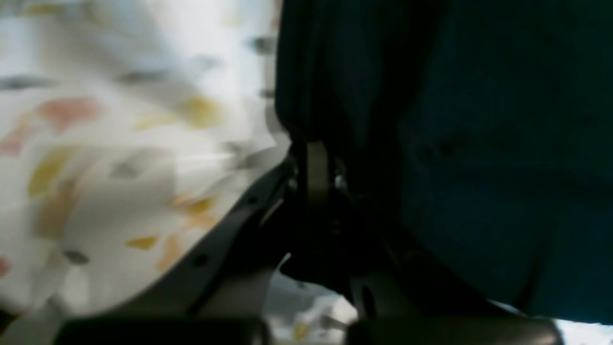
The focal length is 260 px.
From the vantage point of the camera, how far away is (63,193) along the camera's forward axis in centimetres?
10.8

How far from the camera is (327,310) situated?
136 mm

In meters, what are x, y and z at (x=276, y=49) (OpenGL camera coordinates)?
(-0.015, 0.054, -0.112)

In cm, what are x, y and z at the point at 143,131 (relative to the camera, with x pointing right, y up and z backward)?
(-7.1, 1.9, -11.0)

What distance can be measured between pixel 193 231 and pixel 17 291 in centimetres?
7.0

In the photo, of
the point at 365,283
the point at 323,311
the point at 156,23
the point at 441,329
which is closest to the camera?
the point at 441,329

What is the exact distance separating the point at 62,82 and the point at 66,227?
0.197ft

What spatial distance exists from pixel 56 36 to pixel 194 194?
7.9 centimetres

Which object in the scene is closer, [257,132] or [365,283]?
[365,283]

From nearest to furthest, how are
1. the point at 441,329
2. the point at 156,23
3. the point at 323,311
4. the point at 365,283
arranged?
the point at 441,329 < the point at 365,283 < the point at 156,23 < the point at 323,311

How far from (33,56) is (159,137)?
0.053m

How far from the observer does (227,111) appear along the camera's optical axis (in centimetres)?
11.4

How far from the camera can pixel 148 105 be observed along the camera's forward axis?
10.8cm

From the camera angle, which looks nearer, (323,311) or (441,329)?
(441,329)

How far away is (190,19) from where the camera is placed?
10.5 centimetres

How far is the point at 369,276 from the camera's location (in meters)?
0.075

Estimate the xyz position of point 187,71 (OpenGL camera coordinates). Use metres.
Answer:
(-0.052, 0.043, -0.108)

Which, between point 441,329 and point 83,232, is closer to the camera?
point 441,329

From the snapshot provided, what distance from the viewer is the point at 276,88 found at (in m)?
0.115

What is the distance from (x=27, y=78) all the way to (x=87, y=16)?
34mm

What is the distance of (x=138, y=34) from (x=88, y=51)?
0.020 metres

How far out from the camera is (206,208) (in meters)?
0.121

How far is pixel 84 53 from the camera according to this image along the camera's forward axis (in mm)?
100
